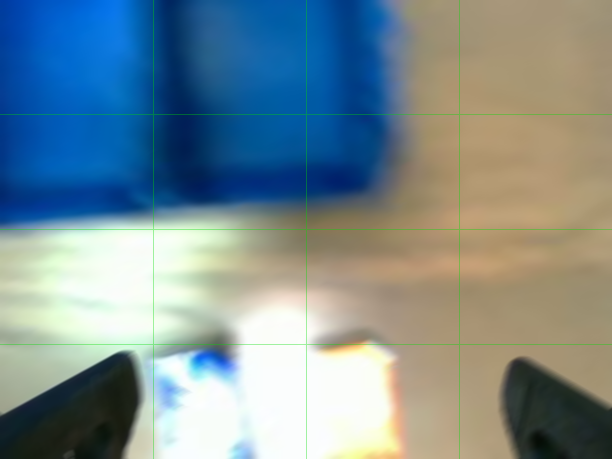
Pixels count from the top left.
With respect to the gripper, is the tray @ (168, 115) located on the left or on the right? Left.
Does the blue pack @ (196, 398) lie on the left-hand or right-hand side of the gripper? Left.
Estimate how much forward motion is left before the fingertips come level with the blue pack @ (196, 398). Approximately 0.093 m.
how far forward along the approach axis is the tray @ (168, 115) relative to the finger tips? Approximately 0.161 m.
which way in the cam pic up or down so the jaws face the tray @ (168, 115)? Up.
